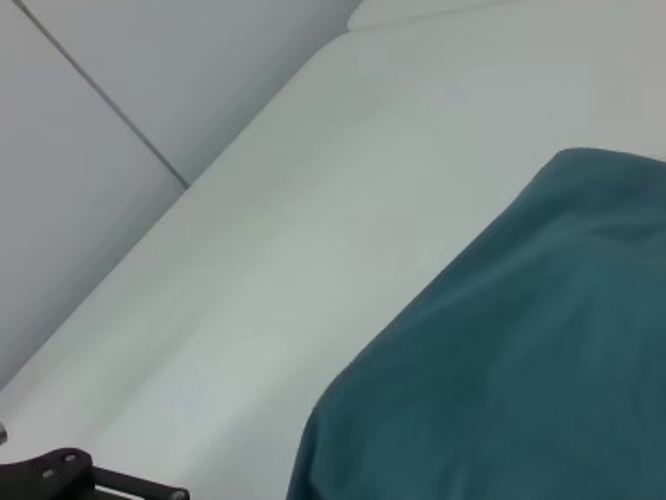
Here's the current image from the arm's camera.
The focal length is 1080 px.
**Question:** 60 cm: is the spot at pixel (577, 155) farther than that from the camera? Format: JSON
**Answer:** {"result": false}

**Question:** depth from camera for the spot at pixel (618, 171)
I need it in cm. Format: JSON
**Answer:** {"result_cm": 44.1}

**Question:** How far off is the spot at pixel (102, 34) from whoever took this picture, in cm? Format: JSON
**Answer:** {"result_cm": 84.2}

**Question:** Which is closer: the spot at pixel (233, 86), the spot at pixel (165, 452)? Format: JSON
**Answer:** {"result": "spot at pixel (165, 452)"}

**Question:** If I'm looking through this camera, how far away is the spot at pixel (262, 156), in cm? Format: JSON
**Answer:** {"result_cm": 78.2}

